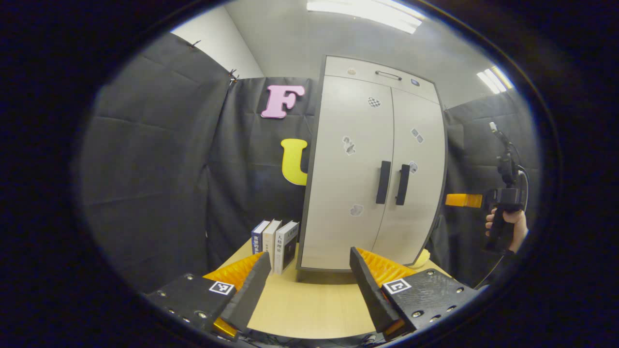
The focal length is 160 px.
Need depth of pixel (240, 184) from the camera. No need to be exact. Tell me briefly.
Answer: 92 centimeters.
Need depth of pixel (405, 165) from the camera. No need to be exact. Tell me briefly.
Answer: 40 centimeters.
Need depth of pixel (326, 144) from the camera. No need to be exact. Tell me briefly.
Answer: 41 centimeters.
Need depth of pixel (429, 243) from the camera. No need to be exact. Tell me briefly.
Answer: 81 centimeters.
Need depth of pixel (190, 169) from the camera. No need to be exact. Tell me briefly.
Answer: 72 centimeters.
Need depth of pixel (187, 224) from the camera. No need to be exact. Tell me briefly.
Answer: 68 centimeters.
